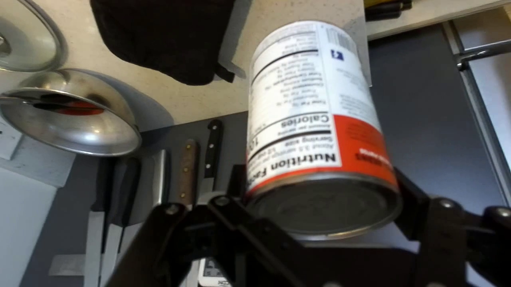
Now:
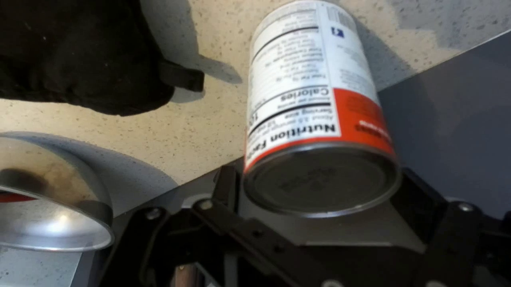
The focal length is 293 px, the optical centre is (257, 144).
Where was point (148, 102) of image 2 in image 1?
[204, 82]
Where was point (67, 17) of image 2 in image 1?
[196, 46]
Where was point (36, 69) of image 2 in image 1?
[158, 55]
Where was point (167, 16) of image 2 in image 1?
[224, 44]
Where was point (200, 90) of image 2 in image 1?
[230, 82]
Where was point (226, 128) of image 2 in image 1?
[224, 98]
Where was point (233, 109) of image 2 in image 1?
[234, 89]
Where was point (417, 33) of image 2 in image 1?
hidden
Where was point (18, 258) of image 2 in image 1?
[33, 156]
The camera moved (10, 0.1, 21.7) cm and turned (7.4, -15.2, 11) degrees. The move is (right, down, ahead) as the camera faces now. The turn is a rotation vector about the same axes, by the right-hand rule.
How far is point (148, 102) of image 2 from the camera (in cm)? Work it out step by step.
In image 1: (204, 82)
Lens distortion: small
Without the rotation = (204, 82) rotated by (-7.4, 15.2, -11) degrees = (275, 125)
Shift in x = 275 − 148 = 127 px
Pixels from centre = 275 − 257 = 18 px
Depth = (focal length × move right − pixels from centre × move ahead) / shift = (293 × 10 − 18 × 21.7) / 127 = (2930 − 390.6) / 127 = 2539.4 / 127 = 20.0 cm
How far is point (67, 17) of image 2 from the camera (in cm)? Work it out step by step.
In image 1: (196, 46)
Lens distortion: small
Without the rotation = (196, 46) rotated by (-7.4, 15.2, -11) degrees = (262, 94)
Shift in x = 262 − 67 = 195 px
Pixels from centre = 262 − 257 = 5 px
Depth = (focal length × move right − pixels from centre × move ahead) / shift = (293 × 10 − 5 × 21.7) / 195 = (2930 − 108.5) / 195 = 2821.5 / 195 = 14.5 cm
